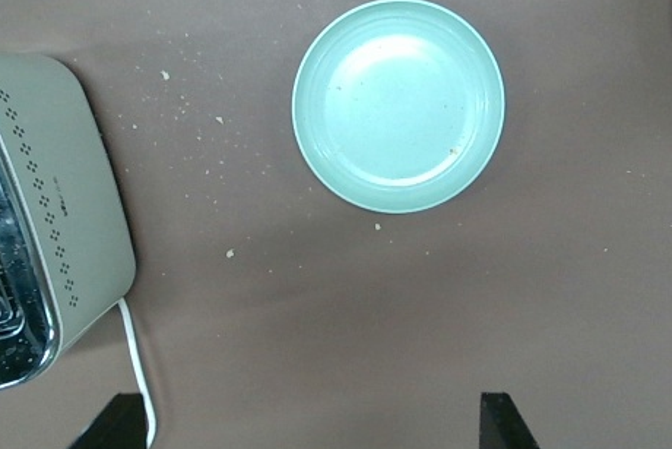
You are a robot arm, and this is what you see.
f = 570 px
remaining TCP advance to the toaster at x=41, y=198? Use millimetres. No need to be exact. Number only.
248
Is the toaster at x=41, y=198 located at the right of the gripper, in this picture?
nope
To center the gripper's aim on the toaster at x=41, y=198, which vertical direction in the camera picture?
up
